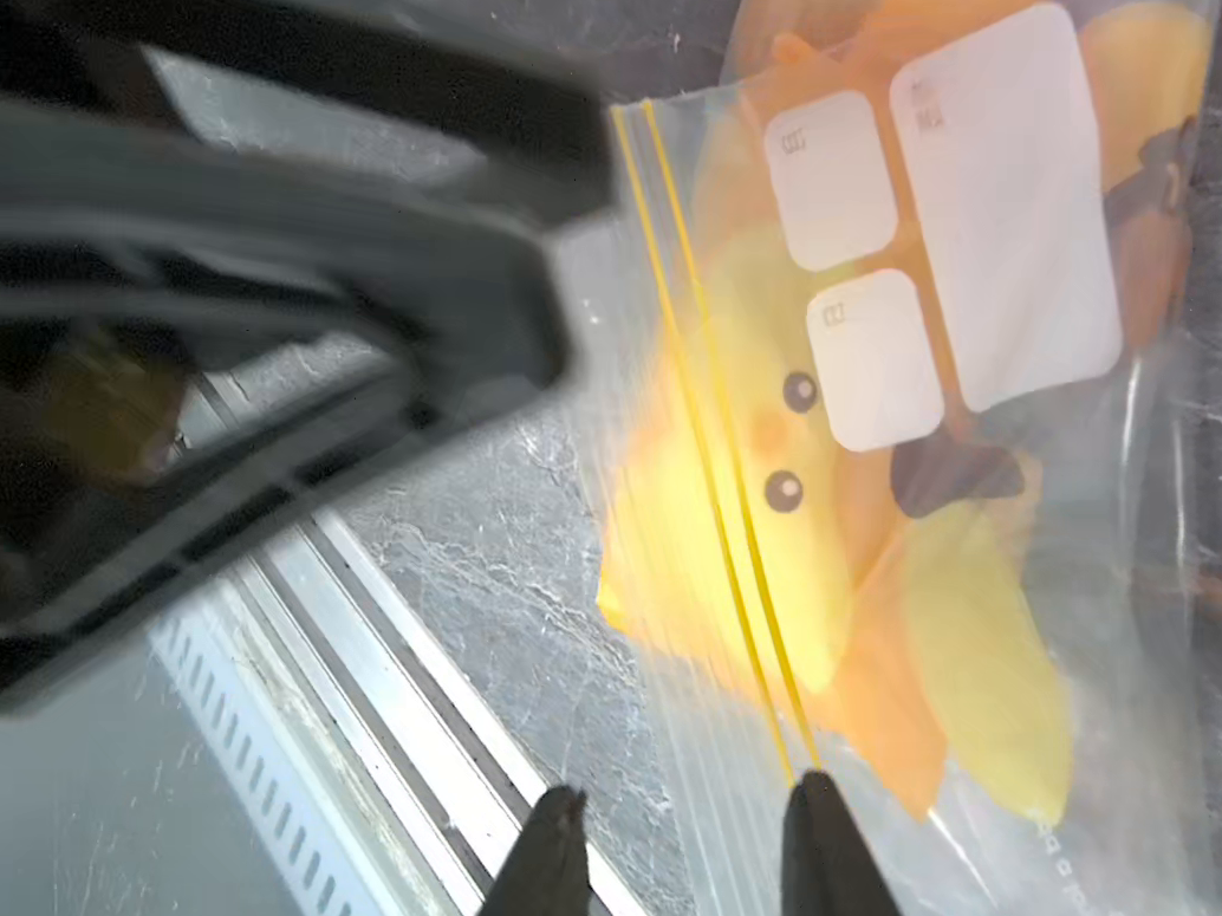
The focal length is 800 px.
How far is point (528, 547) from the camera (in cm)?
23.7
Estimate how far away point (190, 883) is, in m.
0.341
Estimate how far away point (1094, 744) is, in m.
0.156
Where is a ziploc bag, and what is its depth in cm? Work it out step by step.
Location: (878, 279)
Edge pixels: (594, 502), (1183, 505)
Size in the image = √((1183 − 594)² + (505 − 502)²) = 589 px
Actual size ≈ 13.8 cm
Depth = focal length × actual size / size in the image = 800 × 13.8 / 589 = 18.7 cm
